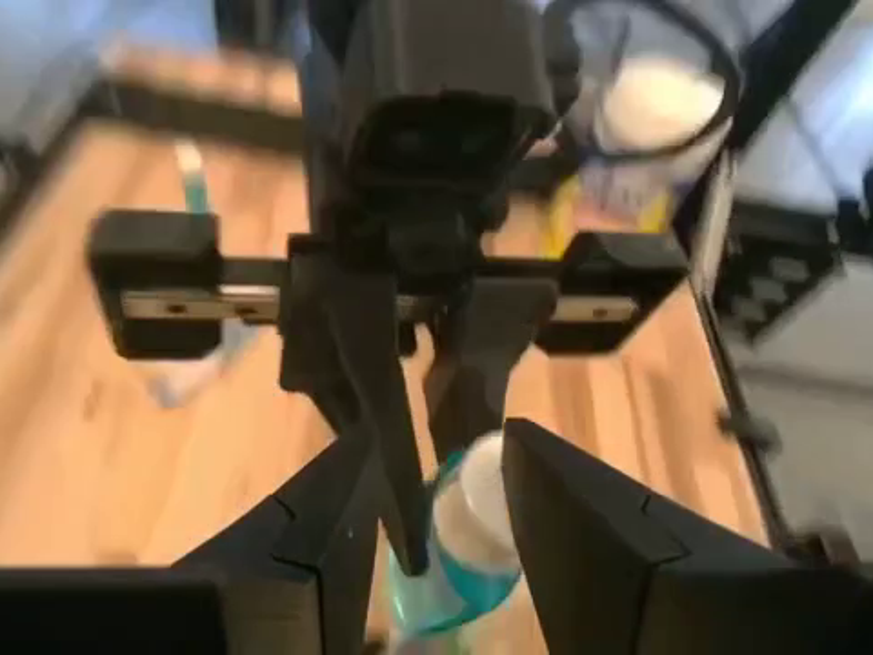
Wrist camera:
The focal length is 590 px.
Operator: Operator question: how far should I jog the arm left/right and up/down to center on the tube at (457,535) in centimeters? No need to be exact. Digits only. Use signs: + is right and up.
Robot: [0, -2]
